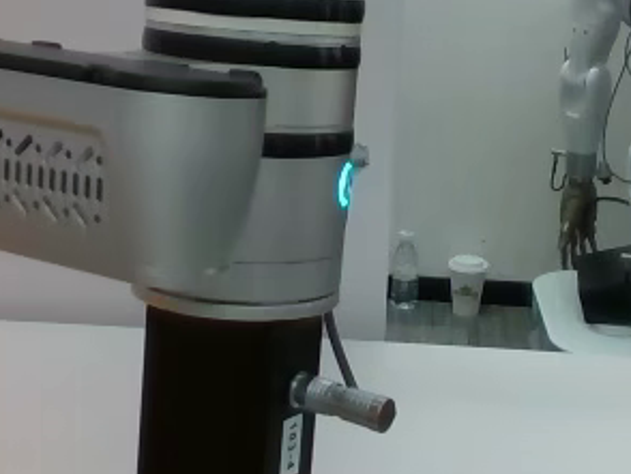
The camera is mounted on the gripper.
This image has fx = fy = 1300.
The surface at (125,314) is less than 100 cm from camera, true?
Yes
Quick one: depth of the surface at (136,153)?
27.4 cm
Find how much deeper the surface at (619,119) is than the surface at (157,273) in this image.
205.9 cm
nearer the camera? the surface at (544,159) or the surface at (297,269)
The surface at (297,269)
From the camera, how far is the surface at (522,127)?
268.0 cm
